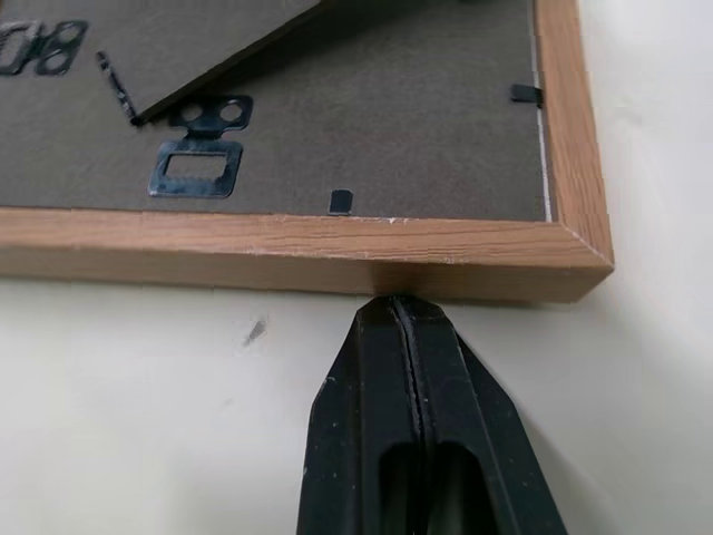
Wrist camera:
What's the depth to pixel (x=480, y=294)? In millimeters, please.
90 mm
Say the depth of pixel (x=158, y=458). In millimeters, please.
93 mm
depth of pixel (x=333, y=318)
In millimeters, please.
98 mm
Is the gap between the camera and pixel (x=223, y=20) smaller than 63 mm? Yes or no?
No
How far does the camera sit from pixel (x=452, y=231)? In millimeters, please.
82 mm
